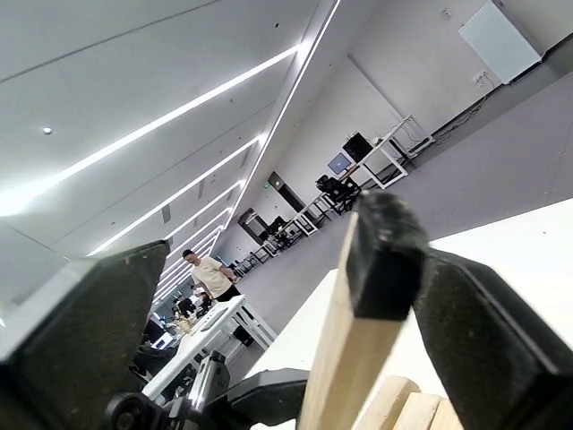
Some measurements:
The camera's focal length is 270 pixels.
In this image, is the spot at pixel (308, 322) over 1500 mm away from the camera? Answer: no
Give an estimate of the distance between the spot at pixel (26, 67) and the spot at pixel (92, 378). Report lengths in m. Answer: 2.30
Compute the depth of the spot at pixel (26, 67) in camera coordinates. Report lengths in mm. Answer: 1540
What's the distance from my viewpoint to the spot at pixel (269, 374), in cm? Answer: 16
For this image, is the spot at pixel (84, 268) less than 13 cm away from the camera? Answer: yes
